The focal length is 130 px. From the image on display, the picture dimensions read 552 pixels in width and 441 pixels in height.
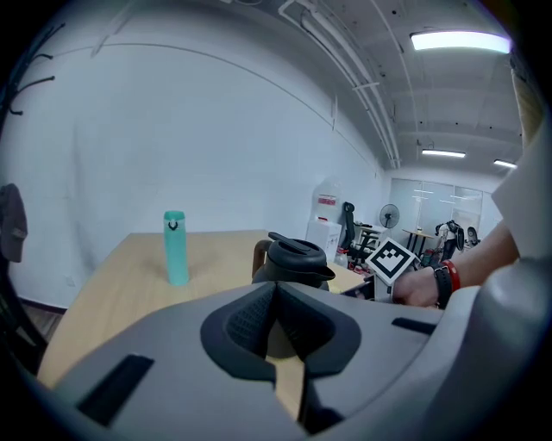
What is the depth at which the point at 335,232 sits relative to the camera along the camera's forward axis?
1427 millimetres

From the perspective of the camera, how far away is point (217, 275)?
1.383 ft

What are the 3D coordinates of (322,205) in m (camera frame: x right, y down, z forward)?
(0.530, -0.155, 1.466)

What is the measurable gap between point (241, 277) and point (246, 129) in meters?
1.058

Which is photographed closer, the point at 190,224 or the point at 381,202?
the point at 190,224

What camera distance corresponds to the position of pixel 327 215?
144.7 centimetres

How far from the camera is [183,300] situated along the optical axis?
0.278 meters

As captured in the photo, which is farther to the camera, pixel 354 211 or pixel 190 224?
pixel 354 211

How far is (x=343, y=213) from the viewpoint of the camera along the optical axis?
7.080ft

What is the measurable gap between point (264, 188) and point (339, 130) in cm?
169.3

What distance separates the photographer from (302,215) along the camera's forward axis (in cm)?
147.5

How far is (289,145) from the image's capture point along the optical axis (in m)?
1.203

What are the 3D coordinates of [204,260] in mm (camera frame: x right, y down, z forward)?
(-302, 178, 501)

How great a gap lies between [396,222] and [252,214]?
197.88 inches

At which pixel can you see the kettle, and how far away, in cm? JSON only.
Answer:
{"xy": [293, 258], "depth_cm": 17.2}

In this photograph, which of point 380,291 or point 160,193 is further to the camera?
point 160,193

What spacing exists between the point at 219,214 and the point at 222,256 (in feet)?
1.456

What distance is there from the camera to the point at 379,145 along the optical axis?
10.786ft
